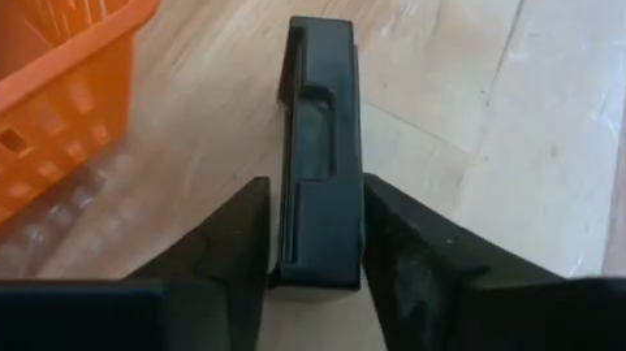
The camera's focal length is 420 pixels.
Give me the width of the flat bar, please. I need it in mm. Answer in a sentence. It's about 16mm across.
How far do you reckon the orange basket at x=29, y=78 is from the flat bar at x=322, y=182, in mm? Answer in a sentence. They're about 56mm apart.
